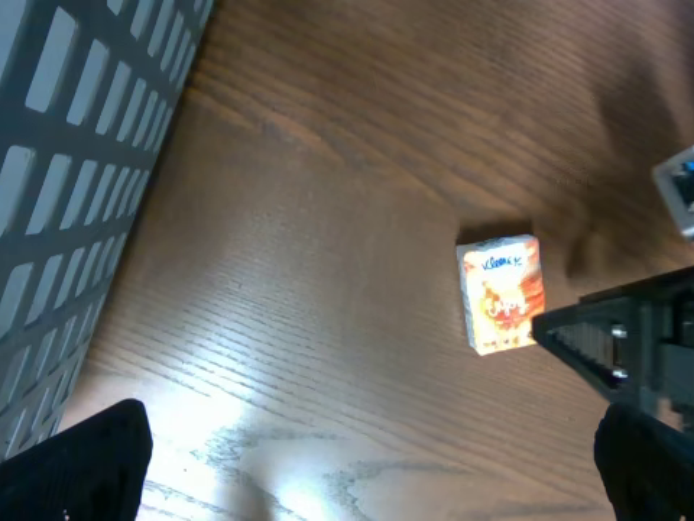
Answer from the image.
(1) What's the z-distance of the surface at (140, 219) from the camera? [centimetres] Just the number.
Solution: 31.4
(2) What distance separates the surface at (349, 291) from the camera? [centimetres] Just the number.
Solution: 33.0
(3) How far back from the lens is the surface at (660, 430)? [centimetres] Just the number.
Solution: 7.5
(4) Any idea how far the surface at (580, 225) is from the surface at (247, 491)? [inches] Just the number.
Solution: 12.2
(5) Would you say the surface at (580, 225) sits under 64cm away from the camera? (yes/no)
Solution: Yes
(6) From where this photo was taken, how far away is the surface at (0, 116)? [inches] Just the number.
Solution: 4.4
